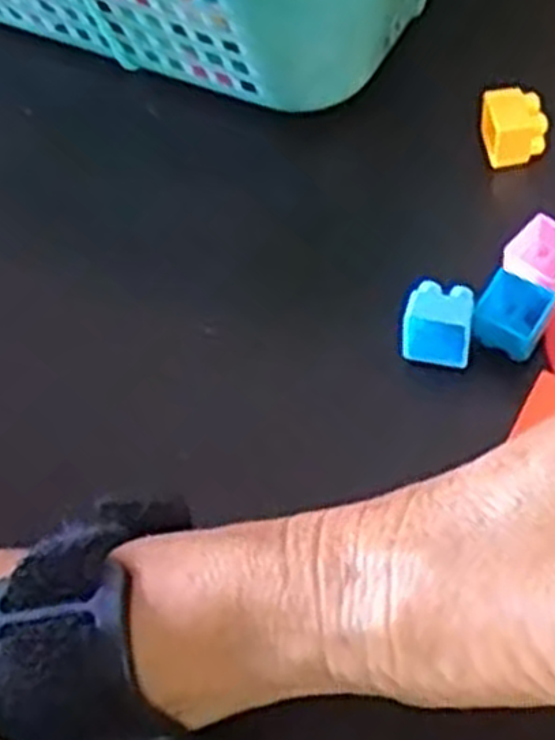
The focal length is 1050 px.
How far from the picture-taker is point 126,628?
23.3 cm

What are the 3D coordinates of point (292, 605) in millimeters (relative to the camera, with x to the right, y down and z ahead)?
(3, 47, 219)

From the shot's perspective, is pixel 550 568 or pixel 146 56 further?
pixel 146 56

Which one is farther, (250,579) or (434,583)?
(250,579)

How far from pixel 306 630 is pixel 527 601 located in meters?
0.048

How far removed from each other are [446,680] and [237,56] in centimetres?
23.6

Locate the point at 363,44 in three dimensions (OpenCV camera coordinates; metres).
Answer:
(0.030, -0.115, 0.363)

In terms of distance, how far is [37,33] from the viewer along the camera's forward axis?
42.3cm

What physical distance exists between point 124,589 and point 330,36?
7.82 inches

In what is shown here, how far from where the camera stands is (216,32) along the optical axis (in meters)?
0.354

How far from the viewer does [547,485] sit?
200 millimetres

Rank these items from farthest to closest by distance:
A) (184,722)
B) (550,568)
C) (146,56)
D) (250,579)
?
(146,56)
(184,722)
(250,579)
(550,568)

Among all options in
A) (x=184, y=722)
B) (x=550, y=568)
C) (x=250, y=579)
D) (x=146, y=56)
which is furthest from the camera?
(x=146, y=56)

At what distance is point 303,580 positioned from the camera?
219mm

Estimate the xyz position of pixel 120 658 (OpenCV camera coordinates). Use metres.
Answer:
(-0.033, 0.061, 0.236)

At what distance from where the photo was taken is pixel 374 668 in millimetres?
213

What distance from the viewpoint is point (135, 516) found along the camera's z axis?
253 mm

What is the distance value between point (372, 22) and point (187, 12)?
0.210ft

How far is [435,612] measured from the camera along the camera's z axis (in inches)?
8.00

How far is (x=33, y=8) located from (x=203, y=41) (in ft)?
0.278

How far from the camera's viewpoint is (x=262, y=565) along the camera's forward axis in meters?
0.224

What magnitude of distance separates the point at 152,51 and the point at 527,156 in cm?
14.6

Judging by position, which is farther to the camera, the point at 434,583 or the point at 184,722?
the point at 184,722
